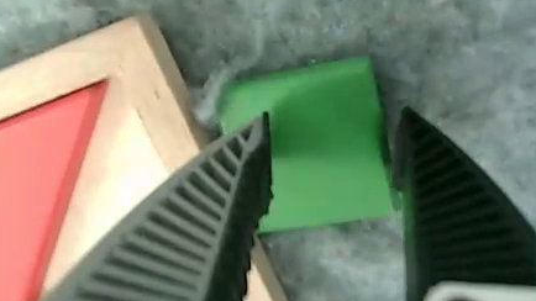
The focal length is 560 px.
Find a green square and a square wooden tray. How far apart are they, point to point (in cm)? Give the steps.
Green square: at (310, 142), depth ≈ 12.1 cm
Square wooden tray: at (163, 80), depth ≈ 11.6 cm
Gap across the image ≈ 3.3 cm
Depth gap = 12.1 - 11.6 = 0.5 cm
Straight-line distance = sqrt(gap across the image^2 + depth gap^2) = sqrt(3.3^2 + 0.5^2) = 3.3 cm
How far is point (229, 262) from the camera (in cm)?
9.0
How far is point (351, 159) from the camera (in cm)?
12.1
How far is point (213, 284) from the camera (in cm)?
8.1
